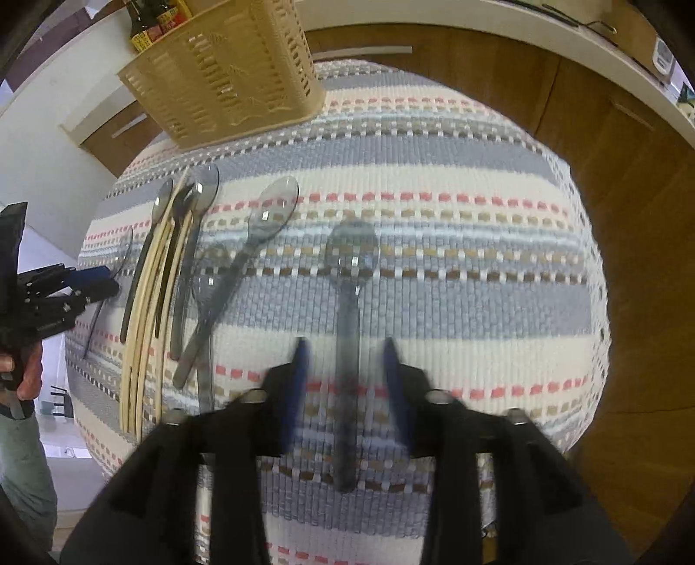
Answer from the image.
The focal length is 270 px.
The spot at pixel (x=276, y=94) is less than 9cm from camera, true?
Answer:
nope
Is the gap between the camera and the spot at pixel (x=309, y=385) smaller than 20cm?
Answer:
yep
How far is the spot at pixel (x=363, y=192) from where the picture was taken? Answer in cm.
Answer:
17.9
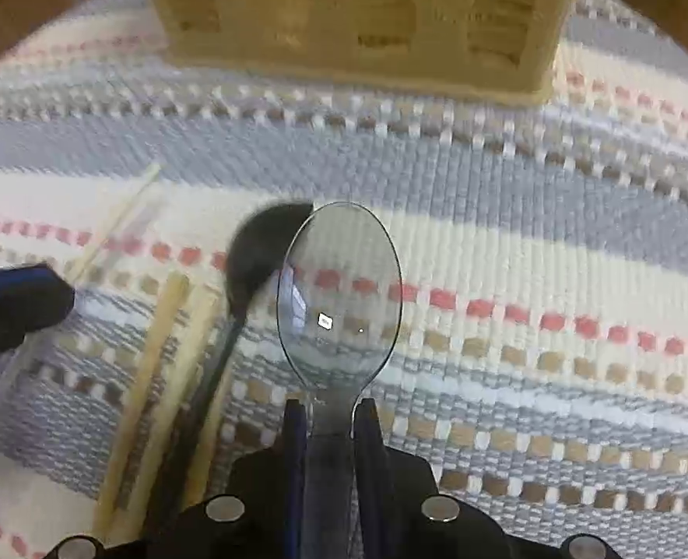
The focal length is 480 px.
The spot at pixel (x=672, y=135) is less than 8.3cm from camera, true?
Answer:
nope
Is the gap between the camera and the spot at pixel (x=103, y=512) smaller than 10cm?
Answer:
nope
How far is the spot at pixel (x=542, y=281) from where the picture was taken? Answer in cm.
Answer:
15.8
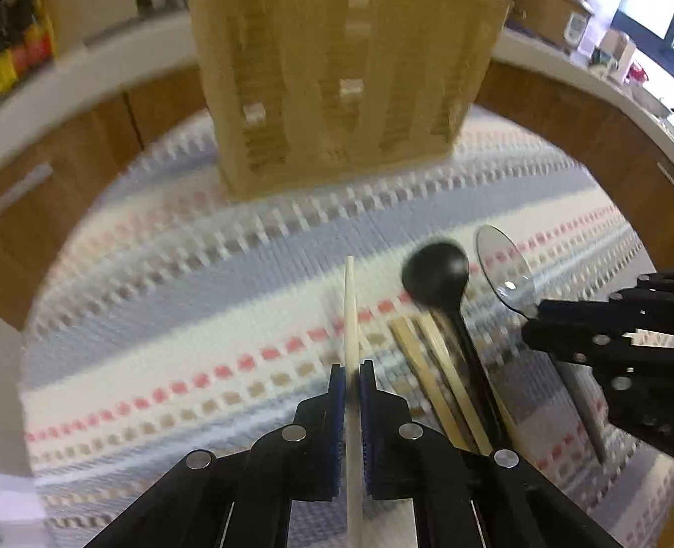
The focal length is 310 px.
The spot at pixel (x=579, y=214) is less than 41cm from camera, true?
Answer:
yep
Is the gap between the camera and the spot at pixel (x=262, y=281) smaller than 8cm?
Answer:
nope
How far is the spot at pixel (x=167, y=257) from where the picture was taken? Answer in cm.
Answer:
16.9
